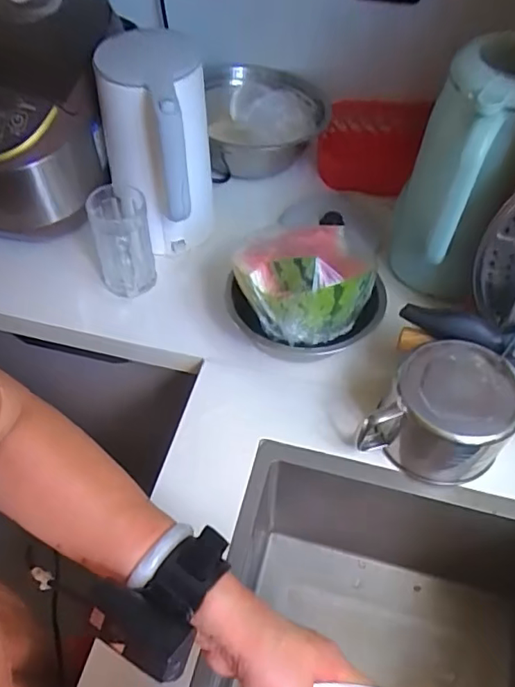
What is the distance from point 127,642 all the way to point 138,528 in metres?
0.07

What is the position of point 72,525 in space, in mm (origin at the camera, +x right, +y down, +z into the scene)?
(-122, 119, 336)

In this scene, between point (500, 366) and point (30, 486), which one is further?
point (500, 366)

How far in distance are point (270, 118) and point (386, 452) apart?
601 millimetres

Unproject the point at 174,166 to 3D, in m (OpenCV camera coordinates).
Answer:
(-0.102, -0.209, 0.686)

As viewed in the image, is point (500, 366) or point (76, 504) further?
point (500, 366)

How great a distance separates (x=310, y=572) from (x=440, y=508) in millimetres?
226

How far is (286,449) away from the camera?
62.5 cm

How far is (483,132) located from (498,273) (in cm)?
15.0

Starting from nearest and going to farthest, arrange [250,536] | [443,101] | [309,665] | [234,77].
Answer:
[309,665], [250,536], [443,101], [234,77]

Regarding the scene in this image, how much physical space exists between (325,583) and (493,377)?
35.6 centimetres

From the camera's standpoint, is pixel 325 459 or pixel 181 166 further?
pixel 181 166

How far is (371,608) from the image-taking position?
2.297ft

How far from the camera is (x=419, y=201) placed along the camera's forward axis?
0.70 metres

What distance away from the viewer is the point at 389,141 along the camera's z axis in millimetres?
1022

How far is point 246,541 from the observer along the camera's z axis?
582 mm

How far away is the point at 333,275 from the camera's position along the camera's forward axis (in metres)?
0.62

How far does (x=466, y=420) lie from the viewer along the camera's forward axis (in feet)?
1.83

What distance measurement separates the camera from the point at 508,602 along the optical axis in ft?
2.28

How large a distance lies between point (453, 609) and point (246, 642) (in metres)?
0.50

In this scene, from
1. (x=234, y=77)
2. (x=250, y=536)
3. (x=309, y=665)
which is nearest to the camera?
(x=309, y=665)

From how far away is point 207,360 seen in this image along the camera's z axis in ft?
2.33

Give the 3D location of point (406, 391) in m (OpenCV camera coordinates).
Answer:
(0.158, 0.053, 0.597)
